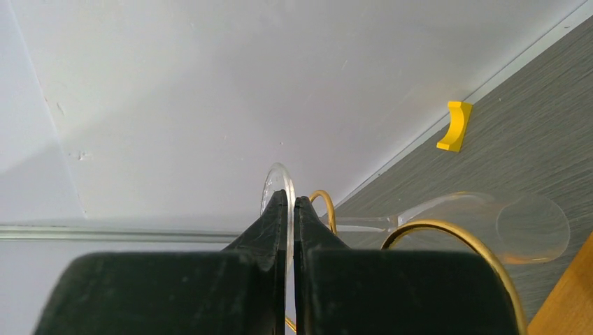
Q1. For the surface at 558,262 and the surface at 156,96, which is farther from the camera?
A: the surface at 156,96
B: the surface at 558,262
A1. A

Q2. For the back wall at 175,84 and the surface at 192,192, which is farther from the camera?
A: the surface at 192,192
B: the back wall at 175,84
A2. A

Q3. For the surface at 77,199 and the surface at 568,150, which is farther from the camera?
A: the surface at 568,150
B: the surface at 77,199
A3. B

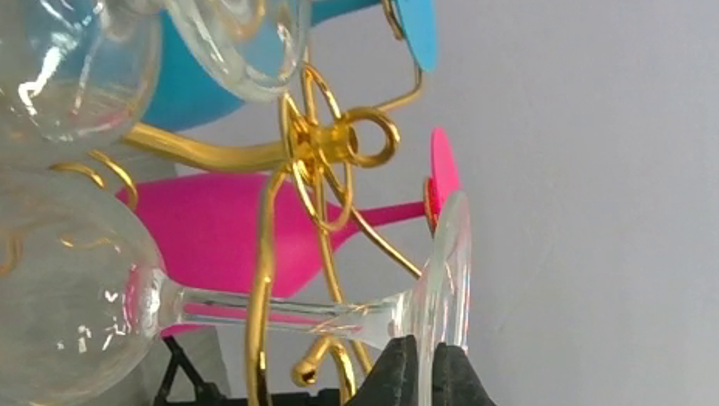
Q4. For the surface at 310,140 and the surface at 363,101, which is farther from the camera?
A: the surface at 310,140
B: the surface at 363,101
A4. B

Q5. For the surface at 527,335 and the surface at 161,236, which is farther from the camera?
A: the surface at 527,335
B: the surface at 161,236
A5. A

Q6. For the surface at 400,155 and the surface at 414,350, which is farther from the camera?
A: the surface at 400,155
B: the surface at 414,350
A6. A

